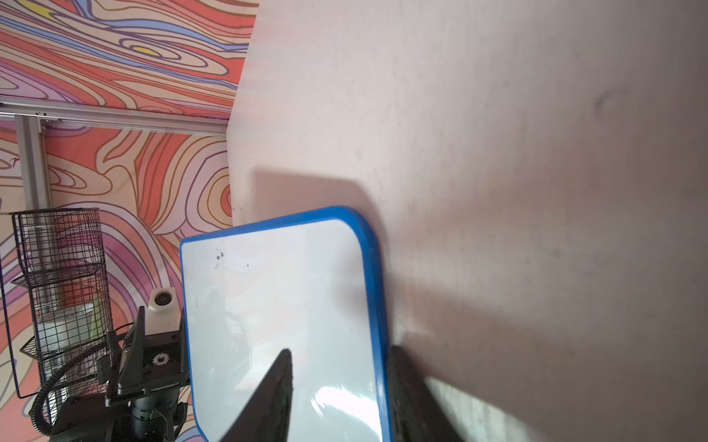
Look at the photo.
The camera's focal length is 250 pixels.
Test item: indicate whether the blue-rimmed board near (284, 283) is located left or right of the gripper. left
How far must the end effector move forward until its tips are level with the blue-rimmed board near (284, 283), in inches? about 2.4 inches
